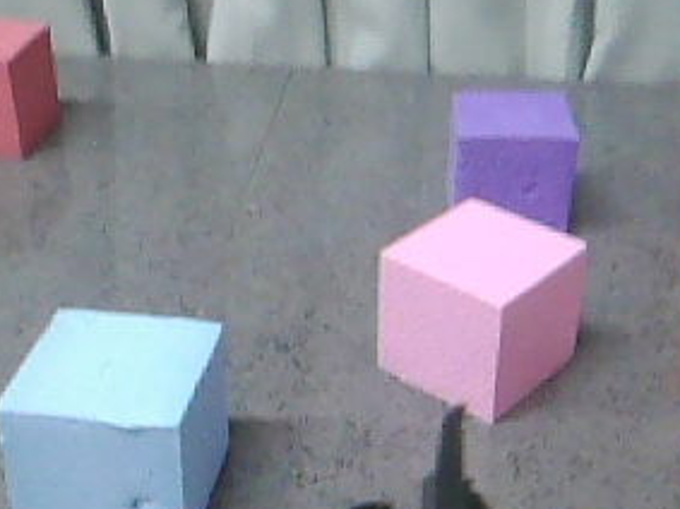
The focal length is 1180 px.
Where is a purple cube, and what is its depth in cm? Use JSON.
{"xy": [513, 138], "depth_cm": 57.1}
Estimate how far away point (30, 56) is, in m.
0.66
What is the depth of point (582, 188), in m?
0.65
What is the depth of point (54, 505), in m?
0.41
